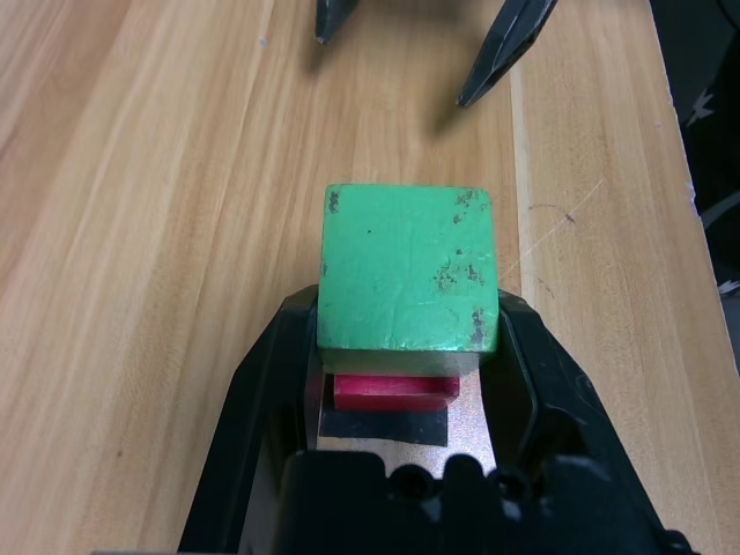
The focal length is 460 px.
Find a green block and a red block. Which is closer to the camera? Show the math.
Green block: at (409, 288), depth ~ 9.9 cm
Red block: at (371, 393), depth ~ 14.1 cm
Comparison: 9.9 < 14.1
Closer: green block
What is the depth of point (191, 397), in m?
0.174
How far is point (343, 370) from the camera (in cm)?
12.0
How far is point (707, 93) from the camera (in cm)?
74.0
